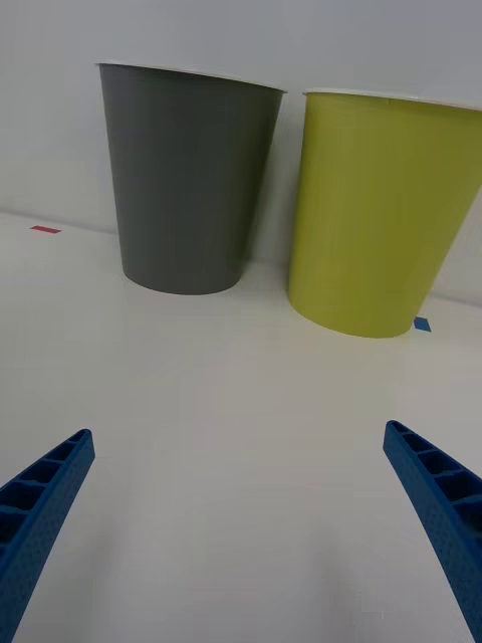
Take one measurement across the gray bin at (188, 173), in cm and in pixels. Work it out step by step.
Real size ≈ 22.7 cm
Edge pixels: (153, 288), (192, 73)
Apparent size = √((192 - 153)² + (288 - 73)²) = 219 px
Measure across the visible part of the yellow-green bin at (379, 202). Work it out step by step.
Real size ≈ 23.2 cm
Edge pixels: (375, 336), (398, 96)
Apparent size = √((398 - 375)² + (336 - 96)²) = 241 px
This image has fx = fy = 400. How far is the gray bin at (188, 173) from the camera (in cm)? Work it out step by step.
Distance from the camera = focal length · real size / apparent size = 400 · 22.7 / 219 = 41.5 cm
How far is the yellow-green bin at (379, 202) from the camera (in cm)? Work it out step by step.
Distance from the camera = focal length · real size / apparent size = 400 · 23.2 / 241 = 38.5 cm
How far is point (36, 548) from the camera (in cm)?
10.2
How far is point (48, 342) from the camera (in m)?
0.349
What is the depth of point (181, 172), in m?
0.395
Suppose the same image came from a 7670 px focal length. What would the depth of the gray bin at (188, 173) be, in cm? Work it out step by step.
Distance from the camera = focal length · real size / apparent size = 7670 · 22.7 / 219 = 795.0 cm
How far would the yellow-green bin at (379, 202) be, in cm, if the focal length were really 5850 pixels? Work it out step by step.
Distance from the camera = focal length · real size / apparent size = 5850 · 23.2 / 241 = 563.2 cm
